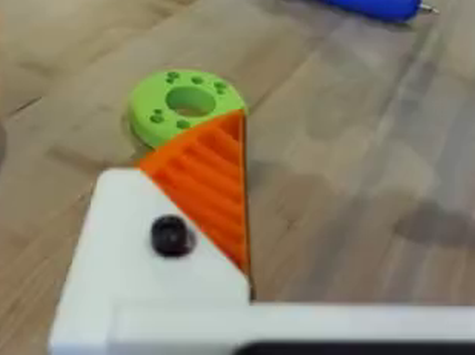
Operator: Judging by the image, how wide do you think the small dark screw at column 169, row 231 is?
Robot: Approximately 1.1 cm.
